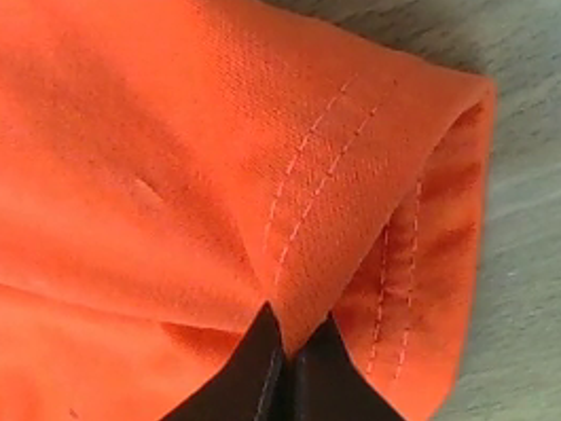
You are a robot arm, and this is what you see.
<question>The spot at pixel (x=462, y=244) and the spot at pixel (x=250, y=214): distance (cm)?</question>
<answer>They're about 4 cm apart.</answer>
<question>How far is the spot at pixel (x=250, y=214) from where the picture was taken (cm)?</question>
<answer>Depth: 15 cm.</answer>
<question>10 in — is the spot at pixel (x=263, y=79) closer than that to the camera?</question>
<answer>yes</answer>
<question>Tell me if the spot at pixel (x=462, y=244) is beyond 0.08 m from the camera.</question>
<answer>yes</answer>
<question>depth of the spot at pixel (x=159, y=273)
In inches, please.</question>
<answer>It's about 7 in away.</answer>
